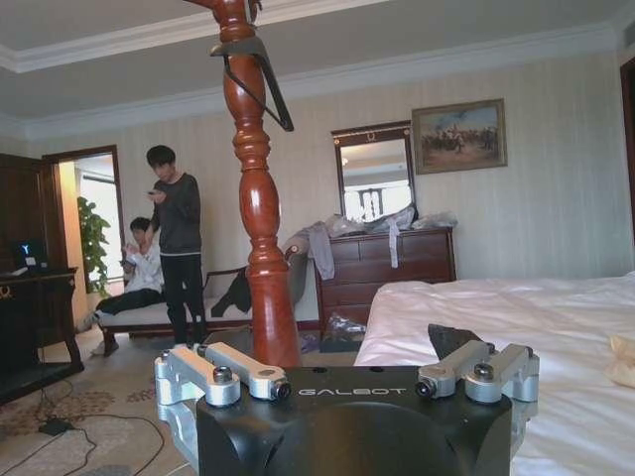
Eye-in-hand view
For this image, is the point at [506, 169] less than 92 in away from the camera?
no

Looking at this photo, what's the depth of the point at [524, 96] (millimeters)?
3499 mm

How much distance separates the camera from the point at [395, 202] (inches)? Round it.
145 in

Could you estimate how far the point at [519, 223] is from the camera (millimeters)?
3535 mm

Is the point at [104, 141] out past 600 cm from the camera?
no

